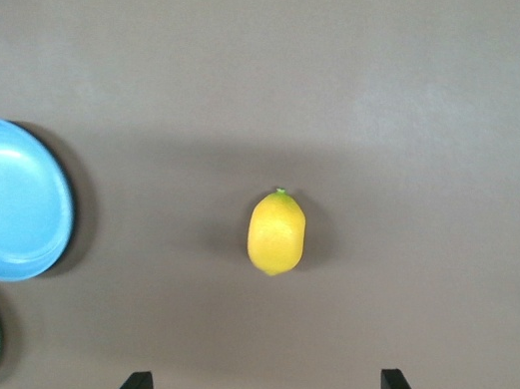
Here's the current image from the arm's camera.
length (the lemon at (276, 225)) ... 8.7 cm
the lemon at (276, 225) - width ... 5.6 cm
